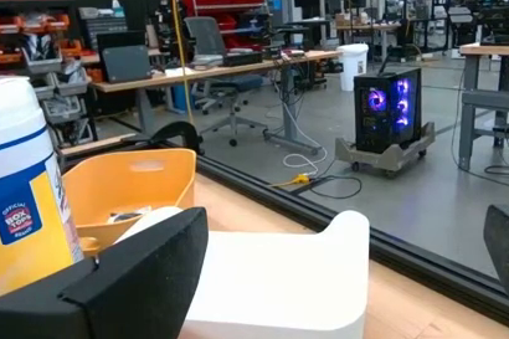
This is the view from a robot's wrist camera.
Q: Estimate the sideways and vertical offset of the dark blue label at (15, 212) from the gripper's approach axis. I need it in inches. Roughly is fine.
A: Go 5 in left and 1 in down.
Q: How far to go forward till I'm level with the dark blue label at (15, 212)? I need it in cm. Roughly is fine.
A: Around 5 cm to go.
